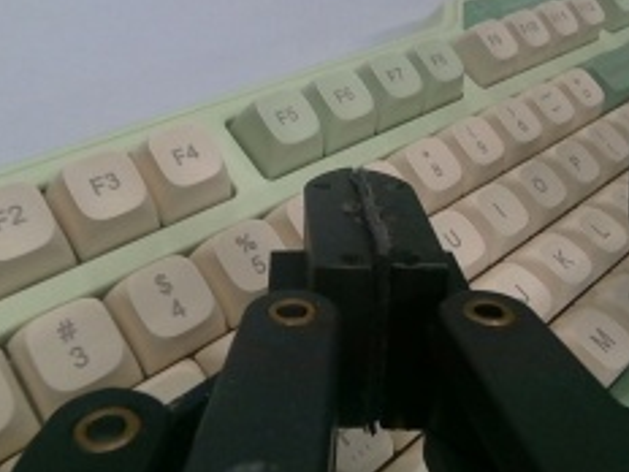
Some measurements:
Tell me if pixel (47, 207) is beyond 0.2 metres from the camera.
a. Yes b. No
b.

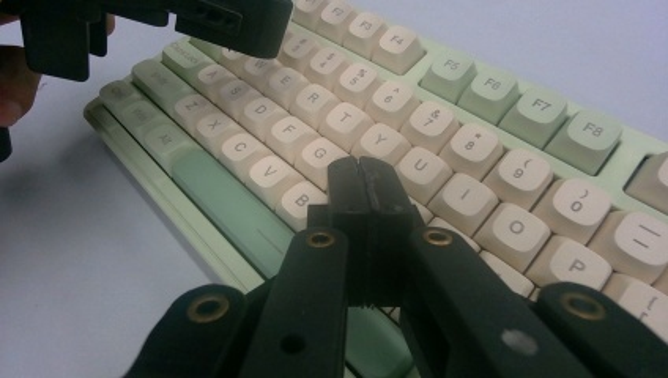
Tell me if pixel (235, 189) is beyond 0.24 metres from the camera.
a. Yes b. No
b.

